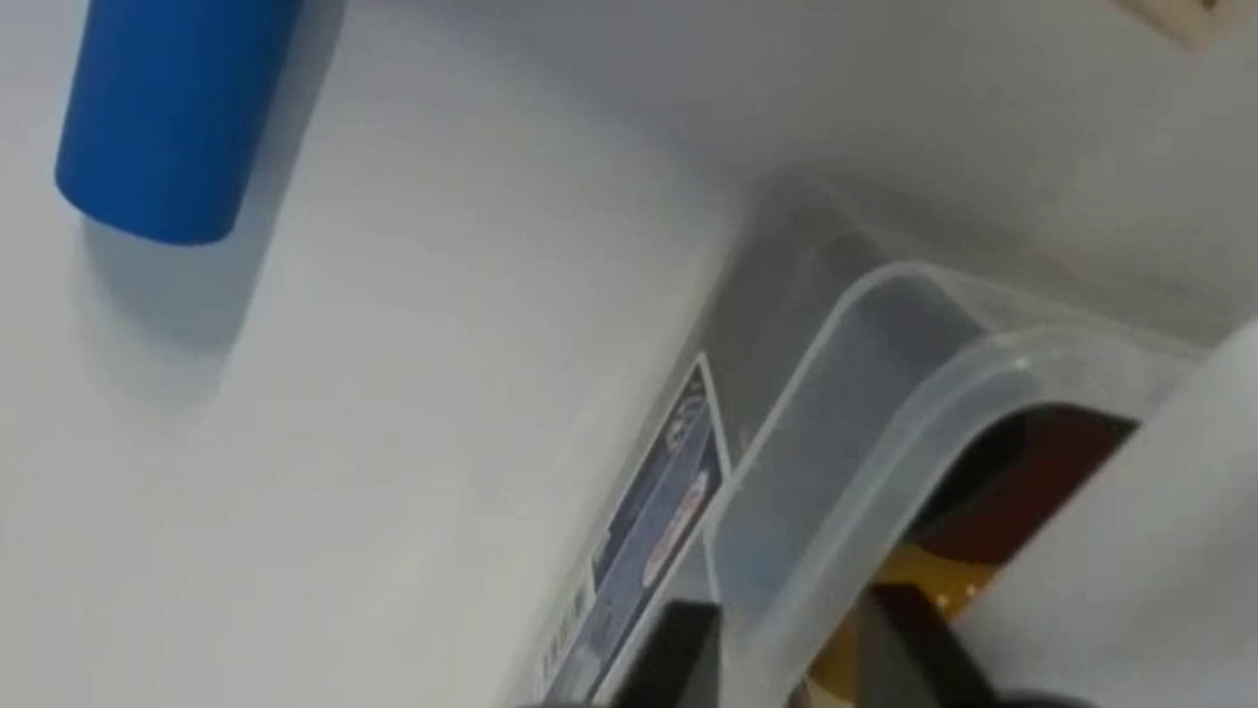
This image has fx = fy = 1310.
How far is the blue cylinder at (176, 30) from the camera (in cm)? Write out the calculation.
Real size ~ 2.9 cm
Opposite edges: (91, 9), (284, 58)
Size in pixels = sqrt((284 - 91)**2 + (58 - 9)**2) = 199 px
Depth = focal length * real size / size in pixels = 1310 * 2.9 / 199 = 19.1 cm
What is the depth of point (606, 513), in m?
0.29
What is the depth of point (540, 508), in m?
0.29
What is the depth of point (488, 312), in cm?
26.3
